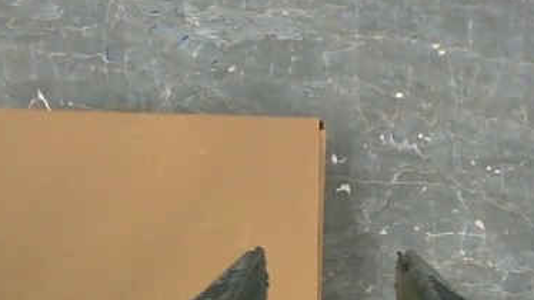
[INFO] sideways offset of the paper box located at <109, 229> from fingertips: left by 0.139 m
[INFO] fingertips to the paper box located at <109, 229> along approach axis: 0.124 m
